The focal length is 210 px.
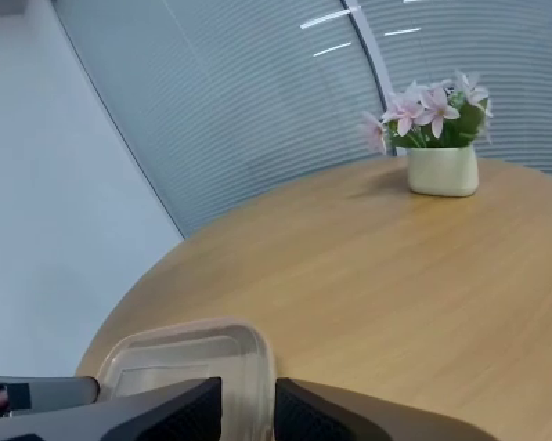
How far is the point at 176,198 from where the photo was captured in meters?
0.98

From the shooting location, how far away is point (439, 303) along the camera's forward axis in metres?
0.14

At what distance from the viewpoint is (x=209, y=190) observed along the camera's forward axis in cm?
91.9

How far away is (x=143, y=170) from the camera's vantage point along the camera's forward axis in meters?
0.95

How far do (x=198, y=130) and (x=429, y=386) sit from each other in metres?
0.94

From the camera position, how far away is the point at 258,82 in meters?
0.69

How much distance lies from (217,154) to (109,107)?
2.034 ft

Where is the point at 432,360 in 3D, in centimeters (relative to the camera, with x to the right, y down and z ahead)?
(10.7, 8.4, 10.2)

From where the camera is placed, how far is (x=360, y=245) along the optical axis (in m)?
0.26

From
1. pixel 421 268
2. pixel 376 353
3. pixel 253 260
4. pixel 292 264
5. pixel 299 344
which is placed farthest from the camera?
pixel 253 260

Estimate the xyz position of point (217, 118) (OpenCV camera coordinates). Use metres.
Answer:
(-0.209, -0.394, 0.770)

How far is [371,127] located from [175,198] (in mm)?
927

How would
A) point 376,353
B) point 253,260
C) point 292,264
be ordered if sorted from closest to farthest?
point 376,353 < point 292,264 < point 253,260

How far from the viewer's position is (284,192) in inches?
25.28

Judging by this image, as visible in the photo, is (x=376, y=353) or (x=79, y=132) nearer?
(x=376, y=353)

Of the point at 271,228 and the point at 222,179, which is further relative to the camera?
the point at 222,179

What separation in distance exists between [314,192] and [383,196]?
189 millimetres

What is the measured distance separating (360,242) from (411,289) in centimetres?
10.2

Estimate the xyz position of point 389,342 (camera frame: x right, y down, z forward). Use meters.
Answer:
(0.085, 0.083, 0.127)

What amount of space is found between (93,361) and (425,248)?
497 mm

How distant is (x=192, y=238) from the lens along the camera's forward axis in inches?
23.38

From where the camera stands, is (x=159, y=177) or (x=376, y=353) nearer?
(x=376, y=353)

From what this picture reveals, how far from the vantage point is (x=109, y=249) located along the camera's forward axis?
0.84 metres
